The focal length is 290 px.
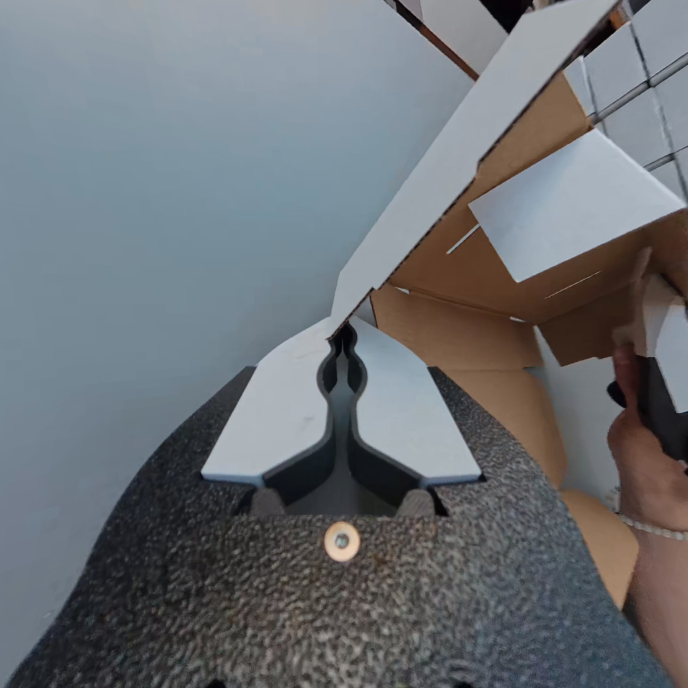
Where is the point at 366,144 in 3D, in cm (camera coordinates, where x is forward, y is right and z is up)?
(21.5, 1.6, 14.8)

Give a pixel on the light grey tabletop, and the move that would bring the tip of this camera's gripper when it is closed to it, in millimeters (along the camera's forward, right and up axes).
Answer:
(149, 186), offset (-15, -86, 59)

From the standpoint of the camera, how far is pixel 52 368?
0.099 meters

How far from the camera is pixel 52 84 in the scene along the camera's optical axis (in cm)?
11.6

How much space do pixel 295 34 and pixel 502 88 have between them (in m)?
0.208

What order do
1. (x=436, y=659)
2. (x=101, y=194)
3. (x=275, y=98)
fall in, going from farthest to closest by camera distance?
1. (x=275, y=98)
2. (x=101, y=194)
3. (x=436, y=659)

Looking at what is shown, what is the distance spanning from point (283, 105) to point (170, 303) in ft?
0.484

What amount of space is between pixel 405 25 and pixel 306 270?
0.305m

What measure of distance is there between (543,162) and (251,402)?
5.47 inches

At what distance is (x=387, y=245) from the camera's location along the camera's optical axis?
91 millimetres

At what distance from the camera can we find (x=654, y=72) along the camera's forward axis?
0.382 m

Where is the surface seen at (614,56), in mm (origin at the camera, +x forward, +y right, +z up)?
(419, 393, 418)

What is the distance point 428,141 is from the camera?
26.3 cm

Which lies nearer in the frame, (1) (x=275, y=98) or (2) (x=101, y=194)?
(2) (x=101, y=194)

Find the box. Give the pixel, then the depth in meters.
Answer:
[458, 327], 0.223 meters

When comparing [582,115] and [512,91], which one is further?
[582,115]

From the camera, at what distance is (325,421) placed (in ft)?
0.249

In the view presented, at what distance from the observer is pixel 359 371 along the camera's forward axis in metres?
0.098

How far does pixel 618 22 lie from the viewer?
4.076 ft
